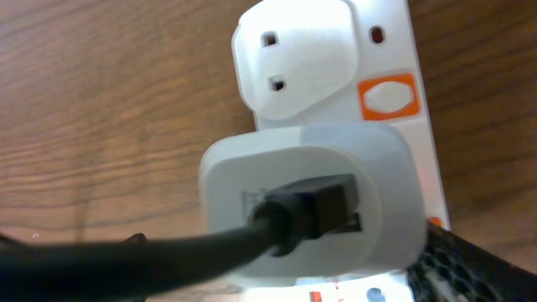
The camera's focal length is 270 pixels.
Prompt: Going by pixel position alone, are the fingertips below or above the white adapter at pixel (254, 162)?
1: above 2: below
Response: 2

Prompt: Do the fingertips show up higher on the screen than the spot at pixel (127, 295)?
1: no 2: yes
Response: 2

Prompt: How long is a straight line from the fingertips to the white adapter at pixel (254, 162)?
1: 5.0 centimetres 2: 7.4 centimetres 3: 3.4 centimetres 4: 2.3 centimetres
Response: 3

